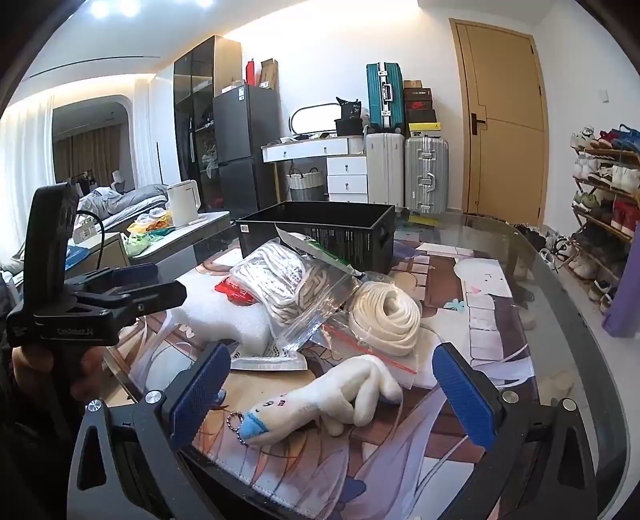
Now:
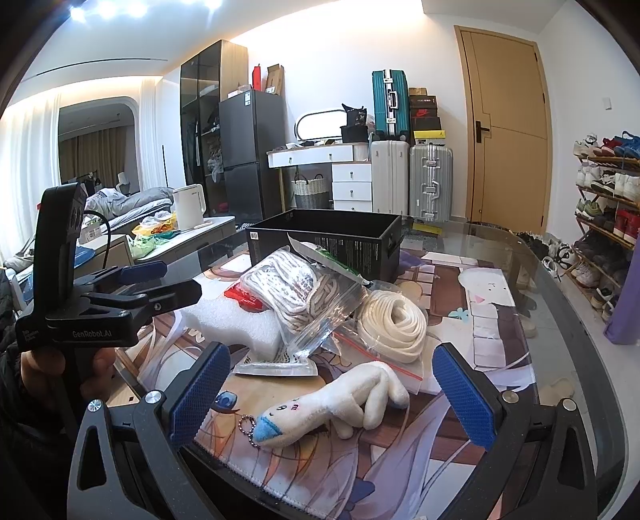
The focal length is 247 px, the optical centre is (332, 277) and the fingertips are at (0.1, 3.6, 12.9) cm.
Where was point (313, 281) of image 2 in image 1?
[302, 272]
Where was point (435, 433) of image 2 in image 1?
[429, 429]
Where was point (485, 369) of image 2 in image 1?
[482, 362]
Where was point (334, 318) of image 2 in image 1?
[324, 310]
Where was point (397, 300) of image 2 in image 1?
[390, 291]
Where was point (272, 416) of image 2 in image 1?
[258, 413]
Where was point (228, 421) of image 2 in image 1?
[216, 417]
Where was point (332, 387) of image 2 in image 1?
[321, 382]
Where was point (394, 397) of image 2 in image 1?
[386, 392]
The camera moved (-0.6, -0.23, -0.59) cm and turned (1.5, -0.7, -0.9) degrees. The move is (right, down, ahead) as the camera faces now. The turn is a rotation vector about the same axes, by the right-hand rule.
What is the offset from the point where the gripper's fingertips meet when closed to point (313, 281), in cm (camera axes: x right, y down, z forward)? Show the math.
Same point in image 1: (302, 272)
Lens distortion: small
Without the rotation = (302, 272) rotated by (-1.5, 0.7, 0.9) degrees = (305, 278)
Shift in x = 305 - 313 = -8 px, too small to triangulate
Estimated depth ≈ 20.1 cm
Right of the camera = (x - centre x) * depth / focal length = (313 - 332) * 20.1 / 247 = -1.5 cm
Down from the camera = (y - centre y) * depth / focal length = (281 - 277) * 20.1 / 247 = 0.3 cm
Offset = (right, down, depth) - fingertips = (-1.5, 0.3, 20.1) - (0.1, 3.6, 12.9) = (-1.6, -3.3, 7.2) cm
Between the fingers? no
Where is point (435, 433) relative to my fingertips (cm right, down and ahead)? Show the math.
Same point in image 1: (429, 429)
Lens distortion: too large to triangulate
Estimated depth ≈ 12.3 cm
Right of the camera ≈ 6.5 cm
Down from the camera ≈ 9.9 cm
Offset = (right, down, depth) - fingertips = (6.5, 9.9, 12.3) - (0.1, 3.6, 12.9) = (6.4, 6.3, -0.6) cm
Between the fingers? no
